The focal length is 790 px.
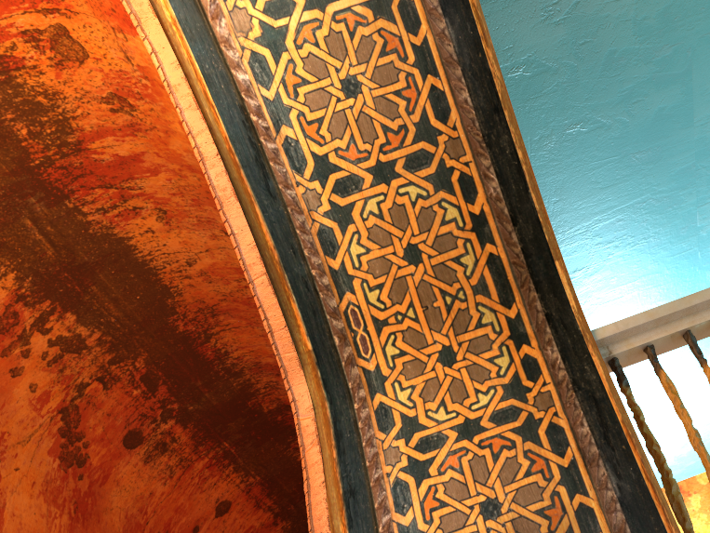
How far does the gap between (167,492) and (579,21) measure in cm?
440

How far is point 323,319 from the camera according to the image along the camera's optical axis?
332cm

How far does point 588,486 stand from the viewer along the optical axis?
2.59 meters

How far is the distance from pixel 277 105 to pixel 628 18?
1.69 m

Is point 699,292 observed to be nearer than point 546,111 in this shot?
Yes

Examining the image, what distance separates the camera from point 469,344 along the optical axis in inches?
124

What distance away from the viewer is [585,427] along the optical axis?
2.74m

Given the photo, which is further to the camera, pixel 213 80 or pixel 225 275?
pixel 225 275

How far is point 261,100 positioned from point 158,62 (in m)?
0.38

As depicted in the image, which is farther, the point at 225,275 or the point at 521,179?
the point at 225,275

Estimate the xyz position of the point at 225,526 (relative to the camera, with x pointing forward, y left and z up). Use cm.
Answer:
(667, 99, -211)

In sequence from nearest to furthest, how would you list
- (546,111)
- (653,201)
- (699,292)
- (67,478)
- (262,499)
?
1. (699,292)
2. (546,111)
3. (653,201)
4. (67,478)
5. (262,499)

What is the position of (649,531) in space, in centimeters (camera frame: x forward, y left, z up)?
(239, -95, -86)

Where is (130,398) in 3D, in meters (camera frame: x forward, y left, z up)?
(5.72, 1.45, -0.90)

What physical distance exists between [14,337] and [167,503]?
71.4 inches

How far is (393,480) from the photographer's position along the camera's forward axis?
290 cm

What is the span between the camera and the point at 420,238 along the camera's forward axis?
10.7 ft

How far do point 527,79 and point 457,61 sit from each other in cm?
77

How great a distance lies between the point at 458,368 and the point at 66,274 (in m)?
2.89

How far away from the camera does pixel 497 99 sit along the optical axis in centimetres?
318

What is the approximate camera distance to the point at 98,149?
4.75 m

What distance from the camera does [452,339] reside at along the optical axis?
10.4ft

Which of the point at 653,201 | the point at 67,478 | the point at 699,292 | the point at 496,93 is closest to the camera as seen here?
the point at 699,292
